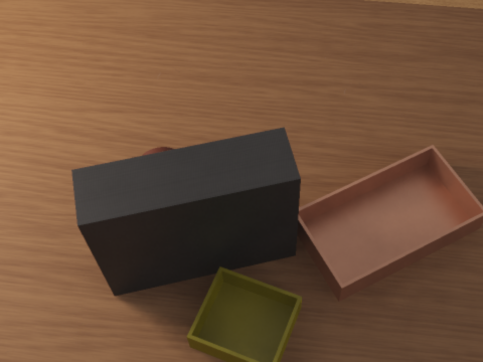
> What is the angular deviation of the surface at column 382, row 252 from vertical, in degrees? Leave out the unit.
90
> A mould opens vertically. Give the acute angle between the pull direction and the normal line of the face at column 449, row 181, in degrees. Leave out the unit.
89
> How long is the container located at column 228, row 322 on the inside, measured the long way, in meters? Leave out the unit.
0.079
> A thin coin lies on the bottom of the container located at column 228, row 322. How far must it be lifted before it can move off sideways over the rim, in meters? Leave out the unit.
0.027
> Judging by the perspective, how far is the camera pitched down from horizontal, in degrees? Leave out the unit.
58
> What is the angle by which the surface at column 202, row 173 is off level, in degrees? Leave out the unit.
0
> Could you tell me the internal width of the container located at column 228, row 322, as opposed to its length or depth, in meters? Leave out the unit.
0.070
